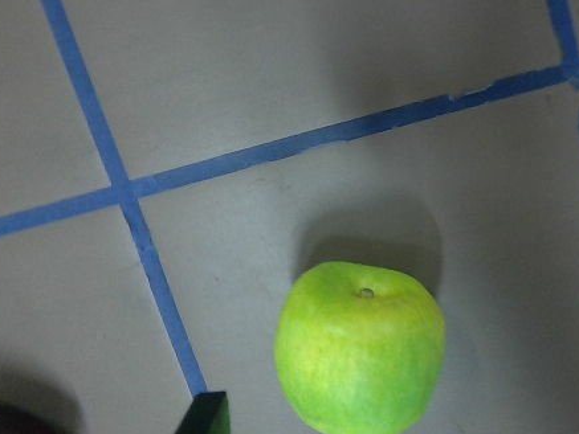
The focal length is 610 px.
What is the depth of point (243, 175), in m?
0.316
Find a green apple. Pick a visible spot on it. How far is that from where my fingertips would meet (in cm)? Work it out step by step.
Where the fingertips would meet: pixel (412, 402), depth ~ 16.0 cm
Green apple: pixel (359, 332), depth ~ 25.9 cm
Forward = object depth - fingertip depth = 25.9 - 16.0 = 9.9 cm
Right of the fingertips ~ -1.5 cm
Down from the fingertips ~ 0.6 cm
Total distance = sqrt(forward**2 + right**2 + down**2) = sqrt(9.9**2 + (-1.5)**2 + 0.6**2) = 10.0 cm
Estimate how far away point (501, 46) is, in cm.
29.8
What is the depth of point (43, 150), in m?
0.316
